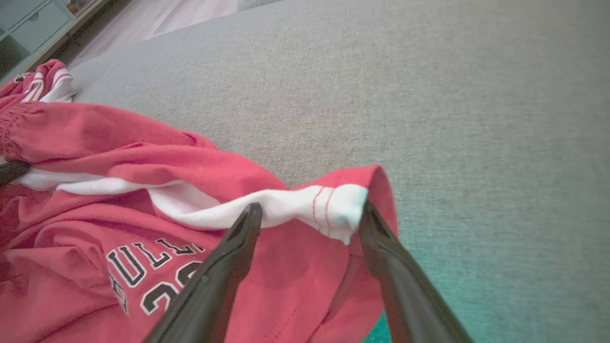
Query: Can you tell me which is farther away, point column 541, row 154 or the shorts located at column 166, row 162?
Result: the shorts located at column 166, row 162
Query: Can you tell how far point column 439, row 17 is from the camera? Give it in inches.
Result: 7.3 in
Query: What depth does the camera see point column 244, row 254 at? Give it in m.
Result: 0.087 m
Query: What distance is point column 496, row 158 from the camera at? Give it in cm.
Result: 12.2 cm
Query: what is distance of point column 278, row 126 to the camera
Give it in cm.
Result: 17.0 cm
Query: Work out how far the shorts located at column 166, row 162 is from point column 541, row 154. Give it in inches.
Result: 8.3 in
